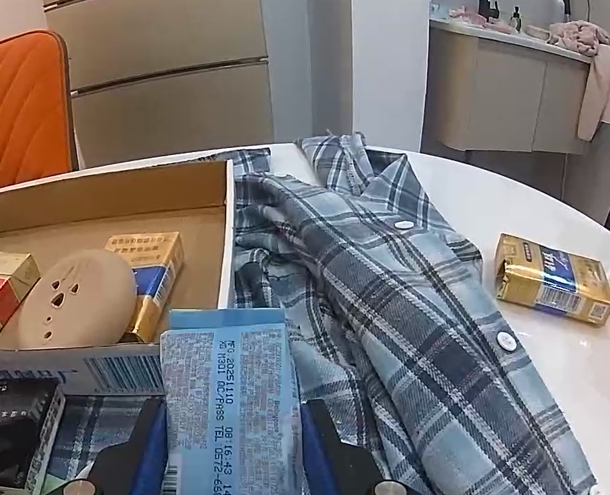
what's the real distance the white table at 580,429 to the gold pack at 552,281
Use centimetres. 9.5 centimetres
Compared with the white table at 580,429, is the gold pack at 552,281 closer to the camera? no
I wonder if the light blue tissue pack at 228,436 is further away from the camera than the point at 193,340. no
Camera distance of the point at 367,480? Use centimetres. 7.8 centimetres
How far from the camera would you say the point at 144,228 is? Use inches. 12.2 inches
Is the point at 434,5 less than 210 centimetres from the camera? yes
